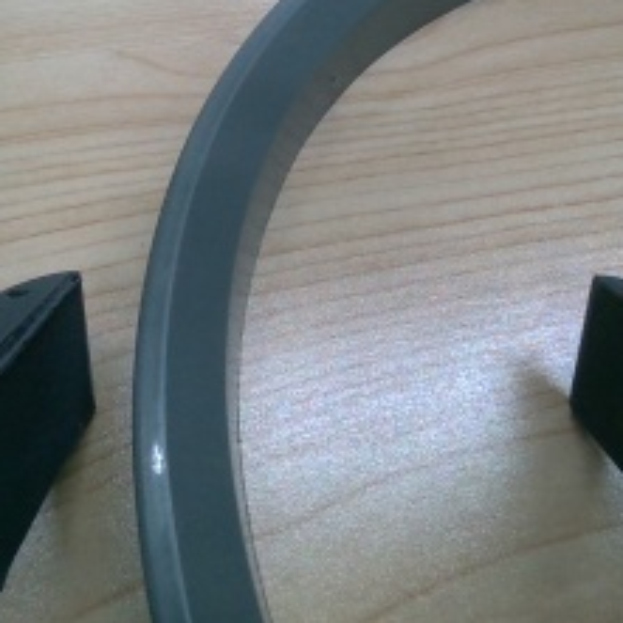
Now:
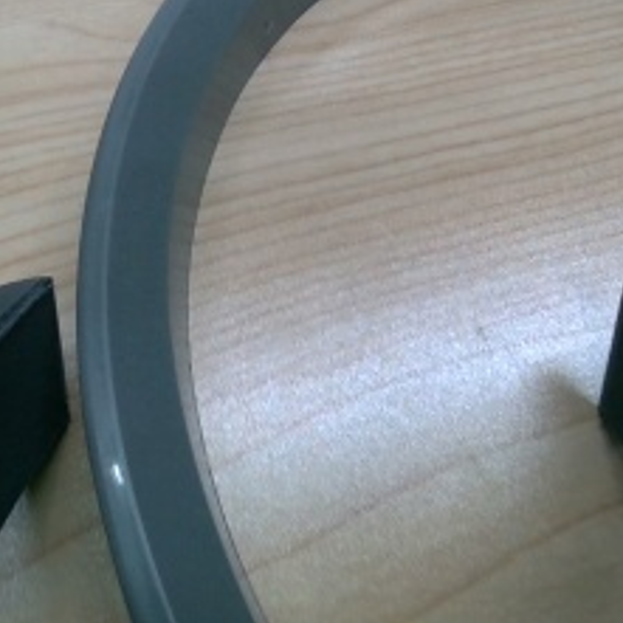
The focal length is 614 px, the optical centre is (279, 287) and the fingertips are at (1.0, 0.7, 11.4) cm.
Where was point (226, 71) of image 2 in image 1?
[308, 102]
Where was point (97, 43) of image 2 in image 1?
[165, 77]
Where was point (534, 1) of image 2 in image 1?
[613, 60]
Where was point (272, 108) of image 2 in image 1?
[339, 156]
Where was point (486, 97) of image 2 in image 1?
[559, 158]
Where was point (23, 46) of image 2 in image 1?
[92, 76]
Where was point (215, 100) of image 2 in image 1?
[291, 131]
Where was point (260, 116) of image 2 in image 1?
[327, 164]
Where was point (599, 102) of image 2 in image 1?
out of view
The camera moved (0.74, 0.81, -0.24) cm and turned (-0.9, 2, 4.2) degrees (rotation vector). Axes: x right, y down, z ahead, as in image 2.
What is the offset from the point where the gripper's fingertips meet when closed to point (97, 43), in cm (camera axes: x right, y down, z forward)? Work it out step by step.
In image 1: (165, 77)
Lens distortion: small
With the camera's turn undone = (165, 77) rotated by (0.9, -2, -4.2) degrees = (126, 74)
Shift in y = 74 - 43 = 31 px
Pixels from centre = 74 - 287 = -213 px
Depth = (focal length × move down - pixels from centre × move ahead) / shift = (614 × 0.81 - (-213) × (-0.24)) / 31 = (497.34 - 51.12) / 31 = 446.22 / 31 = 14.4 cm
Right of the camera = (x - centre x) × depth / focal length = (97 - 279) × 14.4 / 614 = -4.3 cm
Down from the camera = (y - centre y) × depth / focal length = (43 - 287) × 14.4 / 614 = -5.7 cm
From the fingertips = (right, down, depth) - fingertips = (-4.3, -5.7, 14.4) - (1.0, 0.7, 11.4) = (-5.3, -6.4, 3.0) cm
Between the fingers? no
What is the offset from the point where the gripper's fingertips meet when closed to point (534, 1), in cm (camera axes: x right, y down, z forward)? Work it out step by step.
In image 1: (613, 60)
Lens distortion: small
With the camera's turn undone = (613, 60) rotated by (0.9, -2, -4.2) degrees = (570, 30)
Shift in x = 570 - 534 = 36 px
Pixels from centre = 570 - 279 = 291 px
Depth = (focal length × move right - pixels from centre × move ahead) / shift = (614 × 0.74 - 291 × (-0.24)) / 36 = (454.36 - (-69.84)) / 36 = 524.2 / 36 = 14.6 cm
Right of the camera = (x - centre x) × depth / focal length = (534 - 279) × 14.6 / 614 = 6.1 cm
Down from the camera = (y - centre y) × depth / focal length = (1 - 287) × 14.6 / 614 = -6.8 cm
From the fingertips = (right, down, depth) - fingertips = (6.1, -6.8, 14.6) - (1.0, 0.7, 11.4) = (5.1, -7.5, 3.2) cm
Between the fingers? no
